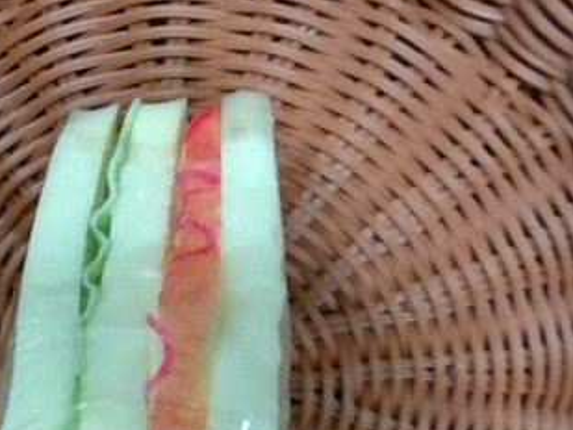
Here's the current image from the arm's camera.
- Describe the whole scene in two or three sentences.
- A sandwich with pale bread, a frilly green layer and an orange-red layer stands with its layers running upright in the picture. It rests in a brown woven basket, whose strands curve around and fan out across the background.
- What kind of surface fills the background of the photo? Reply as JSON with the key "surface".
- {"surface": "brown woven wicker"}
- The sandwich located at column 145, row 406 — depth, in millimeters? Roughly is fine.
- 117 mm
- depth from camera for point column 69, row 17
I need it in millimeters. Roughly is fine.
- 182 mm
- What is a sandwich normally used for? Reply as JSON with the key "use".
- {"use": "eating"}
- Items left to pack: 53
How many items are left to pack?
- 53 items
